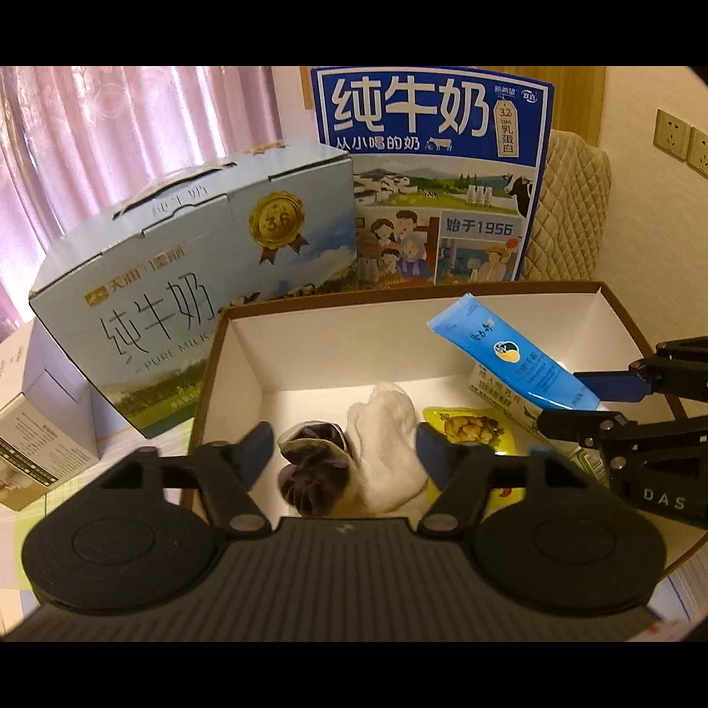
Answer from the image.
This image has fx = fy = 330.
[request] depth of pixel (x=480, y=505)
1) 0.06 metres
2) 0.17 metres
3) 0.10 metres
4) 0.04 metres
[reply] 1
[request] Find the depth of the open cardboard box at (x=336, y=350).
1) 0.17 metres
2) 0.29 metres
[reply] 2
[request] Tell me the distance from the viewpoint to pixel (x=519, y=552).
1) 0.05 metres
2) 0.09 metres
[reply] 1
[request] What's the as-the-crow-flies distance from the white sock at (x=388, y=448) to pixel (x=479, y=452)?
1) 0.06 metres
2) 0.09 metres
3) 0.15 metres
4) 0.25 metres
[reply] 3
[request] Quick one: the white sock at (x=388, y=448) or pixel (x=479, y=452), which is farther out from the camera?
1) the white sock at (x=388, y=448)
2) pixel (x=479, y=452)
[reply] 1
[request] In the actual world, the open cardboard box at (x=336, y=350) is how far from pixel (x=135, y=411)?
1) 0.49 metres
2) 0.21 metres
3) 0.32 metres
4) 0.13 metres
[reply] 2
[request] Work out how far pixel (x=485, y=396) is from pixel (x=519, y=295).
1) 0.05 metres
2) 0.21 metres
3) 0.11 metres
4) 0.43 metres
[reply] 3
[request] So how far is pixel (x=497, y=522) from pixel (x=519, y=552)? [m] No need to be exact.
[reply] 0.01 metres
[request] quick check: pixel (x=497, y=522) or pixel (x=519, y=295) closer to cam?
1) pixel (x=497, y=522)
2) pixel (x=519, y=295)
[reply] 1
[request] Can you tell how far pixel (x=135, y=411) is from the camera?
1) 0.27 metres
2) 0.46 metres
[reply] 1
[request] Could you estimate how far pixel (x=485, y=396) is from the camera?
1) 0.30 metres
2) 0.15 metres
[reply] 1
